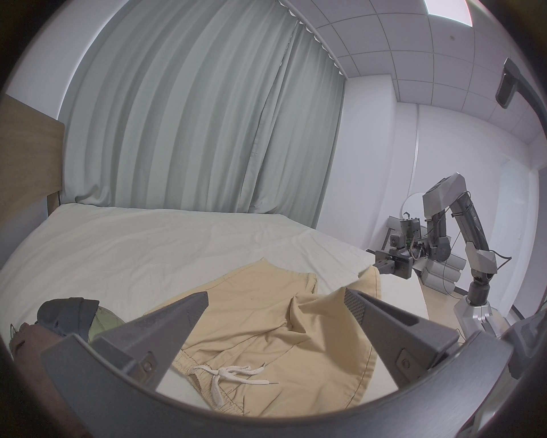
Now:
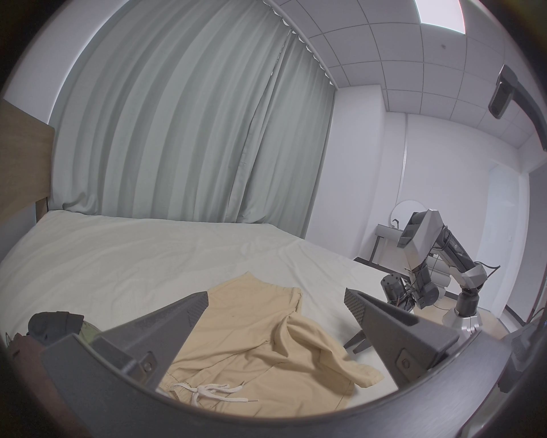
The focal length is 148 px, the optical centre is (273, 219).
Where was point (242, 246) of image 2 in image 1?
[256, 234]
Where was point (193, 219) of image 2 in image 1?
[205, 209]
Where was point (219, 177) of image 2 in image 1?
[231, 168]
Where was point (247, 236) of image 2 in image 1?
[259, 225]
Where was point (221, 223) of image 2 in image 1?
[233, 213]
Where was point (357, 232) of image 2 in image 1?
[369, 224]
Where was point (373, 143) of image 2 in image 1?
[384, 134]
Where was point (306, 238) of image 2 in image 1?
[317, 228]
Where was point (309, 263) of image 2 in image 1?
[322, 252]
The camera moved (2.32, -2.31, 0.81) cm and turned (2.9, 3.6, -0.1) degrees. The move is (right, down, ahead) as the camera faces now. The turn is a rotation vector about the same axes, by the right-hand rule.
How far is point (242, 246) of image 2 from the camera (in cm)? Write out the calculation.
In image 1: (256, 234)
Lens distortion: small
With the camera's turn undone = (256, 234) rotated by (-2.9, -3.6, 0.1) degrees = (246, 242)
Shift in x = 246 - 242 = 4 px, too small to triangulate
Depth ≈ 85.3 cm
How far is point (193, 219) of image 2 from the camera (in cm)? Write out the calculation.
In image 1: (205, 209)
Lens distortion: too large to triangulate
Depth ≈ 109.6 cm
